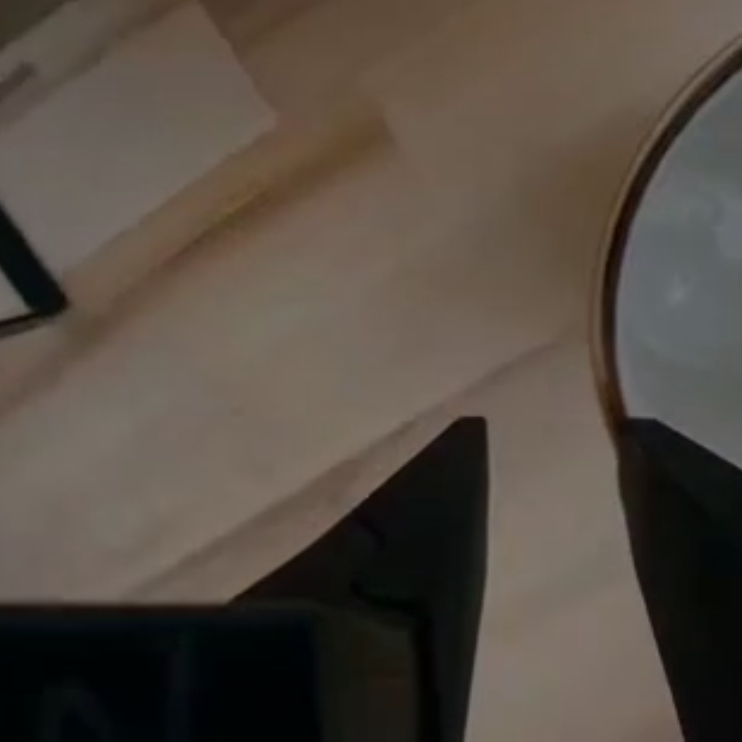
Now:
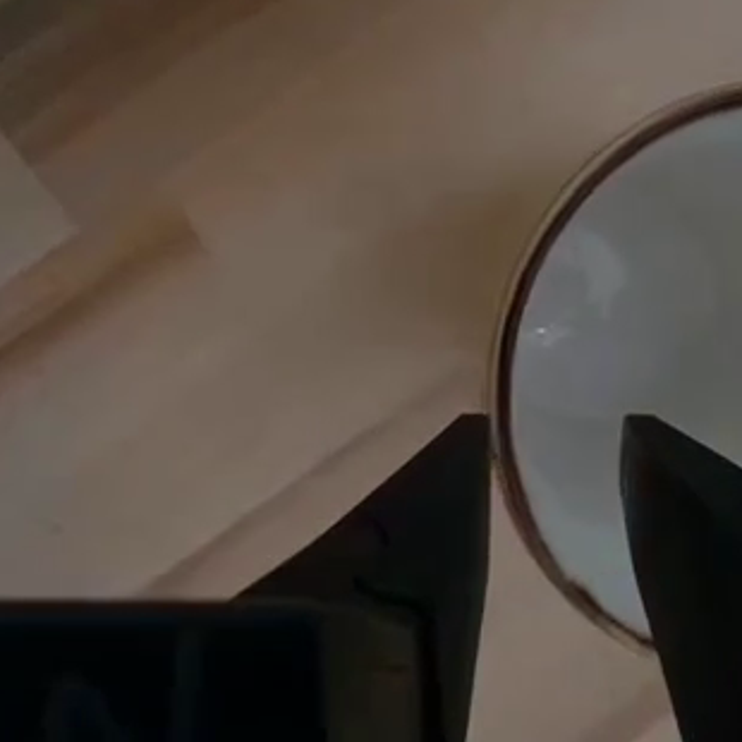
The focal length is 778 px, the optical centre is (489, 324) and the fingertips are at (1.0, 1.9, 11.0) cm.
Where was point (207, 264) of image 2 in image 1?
[395, 167]
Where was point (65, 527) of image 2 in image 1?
[245, 415]
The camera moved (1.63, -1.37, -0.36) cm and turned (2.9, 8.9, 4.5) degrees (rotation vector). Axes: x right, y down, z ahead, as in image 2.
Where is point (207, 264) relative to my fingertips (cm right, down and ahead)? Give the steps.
In image 1: (395, 167)
Lens distortion: small
With the camera's turn undone = (395, 167) rotated by (-2.9, -8.9, -4.5) degrees = (260, 216)
Disparity in x = 260 - 207 = 53 px
Pixels from centre = 260 - 489 = -229 px
Depth = (focal length * move right - pixels from centre * move ahead) / disparity = (778 * 1.63 - (-229) * (-0.36)) / 53 = (1268.14 - 82.44) / 53 = 1185.7 / 53 = 22.4 cm
Right of the camera = (x - centre x) * depth / focal length = (207 - 489) * 22.4 / 778 = -8.1 cm
Down from the camera = (y - centre y) * depth / focal length = (264 - 324) * 22.4 / 778 = -1.7 cm
From the fingertips = (right, down, depth) - fingertips = (-8.1, -1.7, 22.4) - (1.0, 1.9, 11.0) = (-9.1, -3.6, 11.4) cm
Would the fingertips close on that exact spot? no
